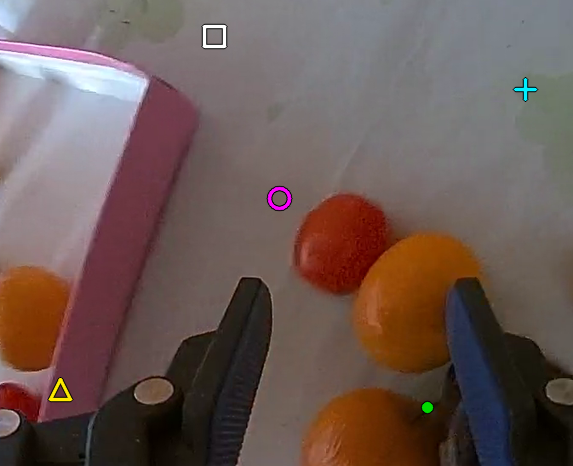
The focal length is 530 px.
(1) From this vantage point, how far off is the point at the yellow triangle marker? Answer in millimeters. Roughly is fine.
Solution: 170 millimetres
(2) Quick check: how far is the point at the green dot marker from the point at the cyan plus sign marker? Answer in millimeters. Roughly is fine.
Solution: 105 millimetres
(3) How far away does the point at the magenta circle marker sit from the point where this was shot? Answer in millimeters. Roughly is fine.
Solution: 181 millimetres
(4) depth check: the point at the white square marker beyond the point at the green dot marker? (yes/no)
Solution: Yes
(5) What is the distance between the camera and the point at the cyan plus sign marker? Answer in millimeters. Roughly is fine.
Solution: 153 millimetres
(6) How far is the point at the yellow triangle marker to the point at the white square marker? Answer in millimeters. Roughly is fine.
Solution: 153 millimetres
